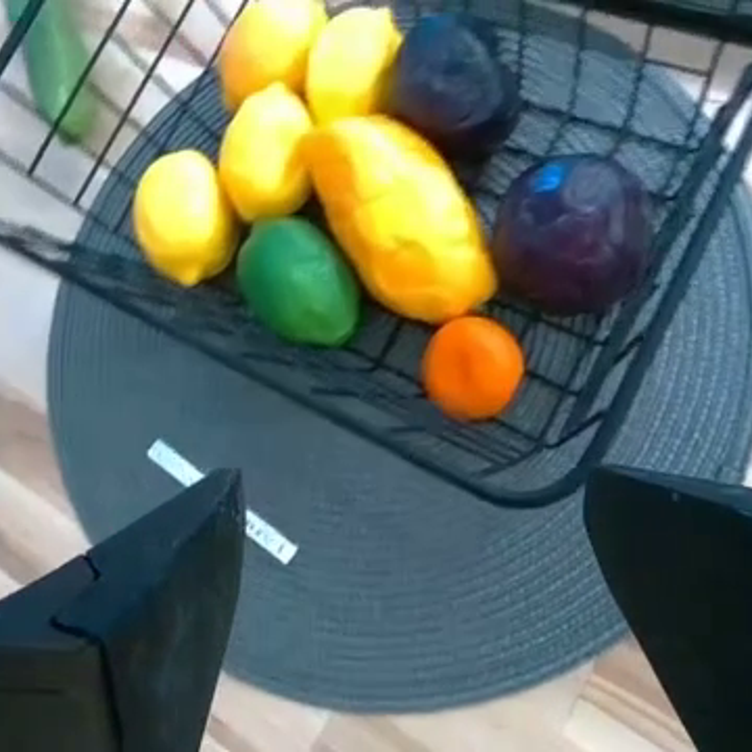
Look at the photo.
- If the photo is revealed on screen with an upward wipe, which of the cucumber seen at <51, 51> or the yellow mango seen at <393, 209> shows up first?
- the yellow mango
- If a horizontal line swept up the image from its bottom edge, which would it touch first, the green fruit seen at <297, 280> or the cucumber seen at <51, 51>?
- the green fruit
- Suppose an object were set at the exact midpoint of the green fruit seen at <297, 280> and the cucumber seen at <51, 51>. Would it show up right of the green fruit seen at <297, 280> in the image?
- no
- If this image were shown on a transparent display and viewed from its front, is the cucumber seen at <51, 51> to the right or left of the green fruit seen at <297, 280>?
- left
